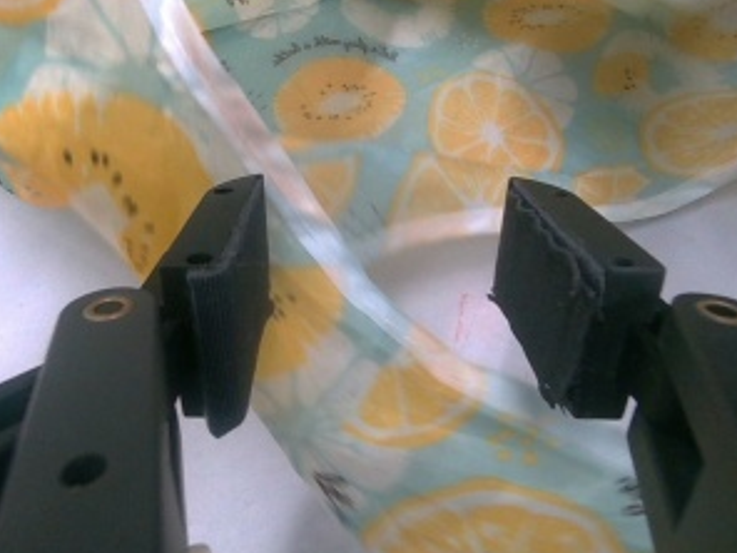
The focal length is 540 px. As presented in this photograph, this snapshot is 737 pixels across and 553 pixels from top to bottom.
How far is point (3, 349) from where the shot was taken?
16.1cm

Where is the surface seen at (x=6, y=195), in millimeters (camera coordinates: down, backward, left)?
(-28, -182, 126)

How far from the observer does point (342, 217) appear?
185 mm

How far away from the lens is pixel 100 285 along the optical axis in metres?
0.17

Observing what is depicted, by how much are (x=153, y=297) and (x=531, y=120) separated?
0.551 feet

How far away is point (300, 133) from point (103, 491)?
162mm

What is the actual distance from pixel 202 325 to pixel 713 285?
173mm

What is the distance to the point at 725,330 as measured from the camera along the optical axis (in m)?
0.07

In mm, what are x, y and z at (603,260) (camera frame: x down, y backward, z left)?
(-2, -83, -36)

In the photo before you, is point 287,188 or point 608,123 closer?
point 287,188

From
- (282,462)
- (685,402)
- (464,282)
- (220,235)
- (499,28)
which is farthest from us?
(499,28)

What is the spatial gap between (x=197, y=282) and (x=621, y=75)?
199 millimetres

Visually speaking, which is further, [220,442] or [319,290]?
[220,442]

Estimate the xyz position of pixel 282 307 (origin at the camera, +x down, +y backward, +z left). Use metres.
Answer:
(0.007, -0.118, 0.019)

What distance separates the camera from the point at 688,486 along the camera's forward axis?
2.77 inches

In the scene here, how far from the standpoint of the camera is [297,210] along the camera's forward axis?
0.12m

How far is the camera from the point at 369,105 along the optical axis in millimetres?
200

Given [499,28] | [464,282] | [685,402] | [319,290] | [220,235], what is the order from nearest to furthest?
[685,402], [220,235], [319,290], [464,282], [499,28]

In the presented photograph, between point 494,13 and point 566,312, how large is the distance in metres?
0.17

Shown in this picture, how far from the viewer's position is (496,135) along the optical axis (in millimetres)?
199

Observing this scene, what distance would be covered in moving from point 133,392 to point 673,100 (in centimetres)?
22.2

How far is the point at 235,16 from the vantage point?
210mm

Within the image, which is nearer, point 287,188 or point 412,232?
point 287,188
